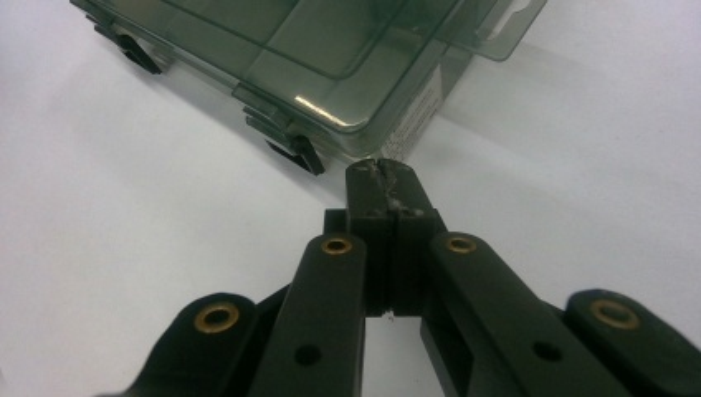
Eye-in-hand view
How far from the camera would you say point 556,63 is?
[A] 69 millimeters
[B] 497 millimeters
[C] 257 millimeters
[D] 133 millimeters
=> D
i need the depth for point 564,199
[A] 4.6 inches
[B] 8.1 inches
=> A
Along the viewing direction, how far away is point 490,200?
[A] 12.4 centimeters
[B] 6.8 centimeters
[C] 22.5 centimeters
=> A
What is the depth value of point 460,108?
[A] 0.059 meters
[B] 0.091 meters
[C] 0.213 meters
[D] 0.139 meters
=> D
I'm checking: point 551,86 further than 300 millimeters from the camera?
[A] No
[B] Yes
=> A
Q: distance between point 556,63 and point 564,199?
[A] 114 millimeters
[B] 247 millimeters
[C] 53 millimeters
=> C
